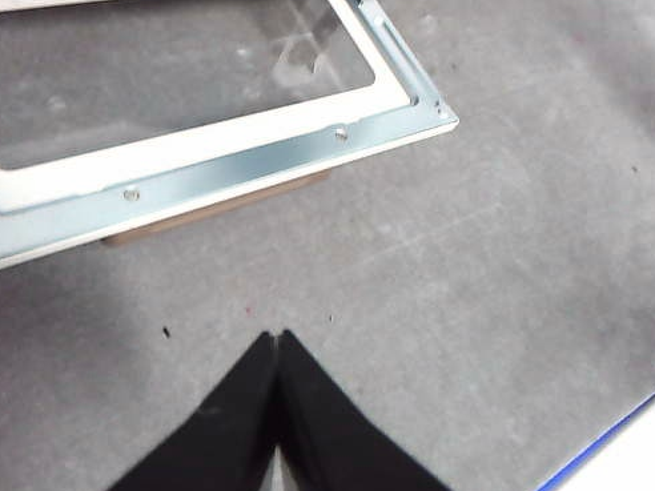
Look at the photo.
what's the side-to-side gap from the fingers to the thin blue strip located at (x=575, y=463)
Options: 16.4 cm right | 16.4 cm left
16.4 cm right
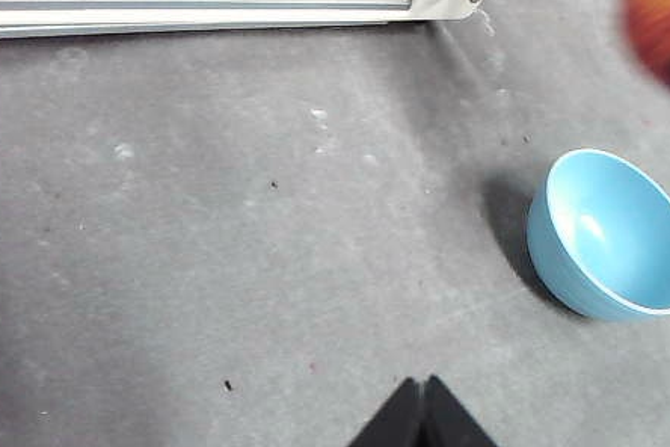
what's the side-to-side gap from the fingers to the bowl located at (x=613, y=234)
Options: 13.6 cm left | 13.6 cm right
13.6 cm right
